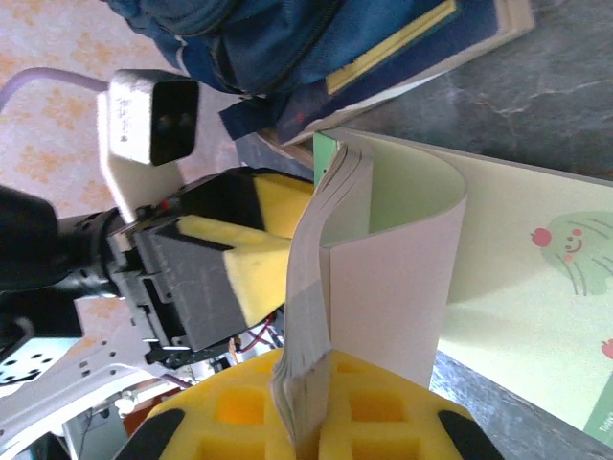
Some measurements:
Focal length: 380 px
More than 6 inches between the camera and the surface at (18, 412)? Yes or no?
Yes.

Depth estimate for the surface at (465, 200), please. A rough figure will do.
Roughly 5 inches.

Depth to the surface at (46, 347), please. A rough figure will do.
Roughly 9 inches.

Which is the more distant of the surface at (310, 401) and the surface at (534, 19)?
The surface at (534, 19).

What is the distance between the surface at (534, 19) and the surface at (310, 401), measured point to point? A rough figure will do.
Roughly 5 inches.

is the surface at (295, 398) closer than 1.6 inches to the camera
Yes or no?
No.

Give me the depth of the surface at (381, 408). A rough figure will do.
Roughly 3 inches.

